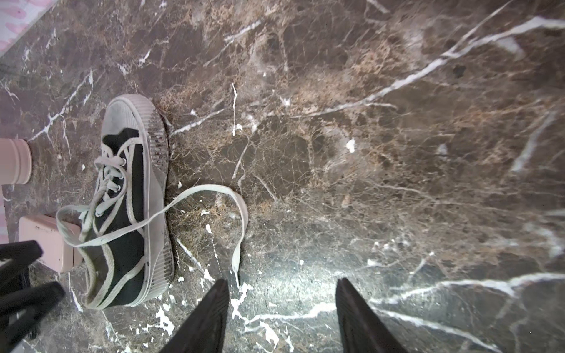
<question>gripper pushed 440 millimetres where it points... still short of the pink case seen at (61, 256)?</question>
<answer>no</answer>
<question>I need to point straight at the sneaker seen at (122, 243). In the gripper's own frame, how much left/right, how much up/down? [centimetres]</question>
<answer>Shift 17.0 centimetres left and 6.8 centimetres down.</answer>
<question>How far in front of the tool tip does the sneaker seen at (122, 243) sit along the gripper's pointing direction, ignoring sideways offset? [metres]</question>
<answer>Roughly 0.101 metres.</answer>
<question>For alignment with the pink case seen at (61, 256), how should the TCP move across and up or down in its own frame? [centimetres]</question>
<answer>You'd move 36.7 centimetres left and 17.3 centimetres down.</answer>
